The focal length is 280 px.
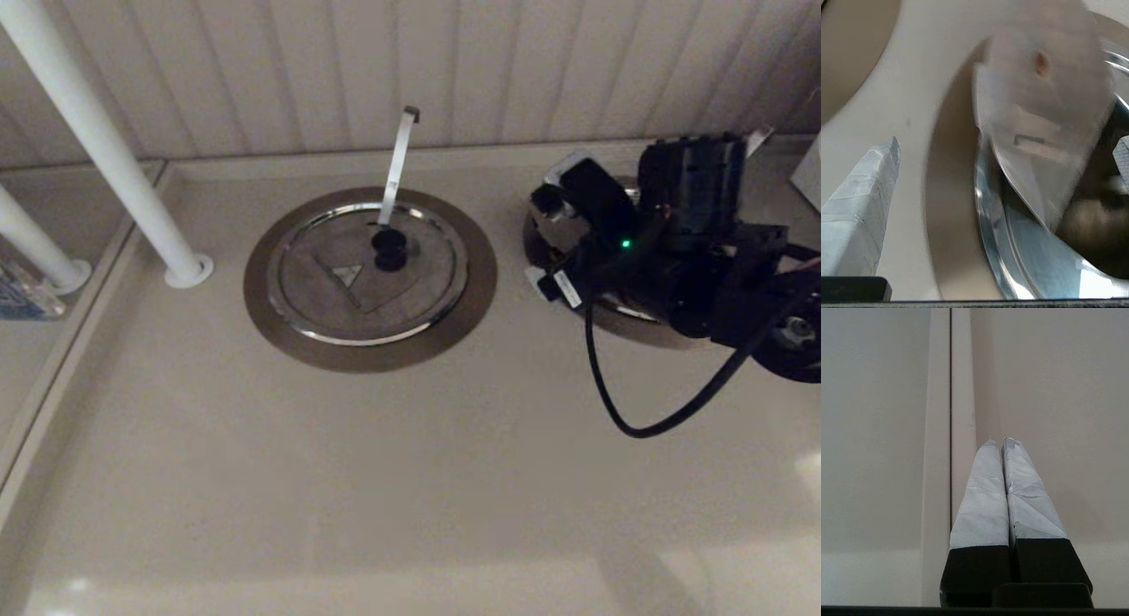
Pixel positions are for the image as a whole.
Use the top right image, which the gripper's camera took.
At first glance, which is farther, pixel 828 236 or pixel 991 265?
pixel 991 265

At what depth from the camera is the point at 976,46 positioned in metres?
0.186

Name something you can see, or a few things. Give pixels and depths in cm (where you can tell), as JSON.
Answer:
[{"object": "stainless lid", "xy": [1039, 256], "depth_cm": 17.0}, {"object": "flat steel band", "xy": [1043, 119]}]

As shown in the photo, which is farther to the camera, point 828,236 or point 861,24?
point 861,24

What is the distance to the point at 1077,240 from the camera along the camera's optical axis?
0.633 feet

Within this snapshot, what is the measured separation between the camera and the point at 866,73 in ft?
0.508

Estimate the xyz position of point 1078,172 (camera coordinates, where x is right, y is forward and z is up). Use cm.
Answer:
(7.3, 19.2, -1.3)

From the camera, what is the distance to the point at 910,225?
151 mm

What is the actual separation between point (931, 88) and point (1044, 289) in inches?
5.56

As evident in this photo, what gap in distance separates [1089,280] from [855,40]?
0.208m

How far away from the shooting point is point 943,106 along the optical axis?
17.0cm

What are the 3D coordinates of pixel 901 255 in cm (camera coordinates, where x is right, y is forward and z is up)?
(-3.9, 14.6, -5.4)

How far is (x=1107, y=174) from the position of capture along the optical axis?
21.4 cm

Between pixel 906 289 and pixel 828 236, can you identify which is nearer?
pixel 828 236

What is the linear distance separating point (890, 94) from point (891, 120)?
0.050ft

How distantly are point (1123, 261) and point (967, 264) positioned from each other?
0.422ft

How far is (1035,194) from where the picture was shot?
16.9 centimetres

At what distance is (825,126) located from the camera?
0.143 m
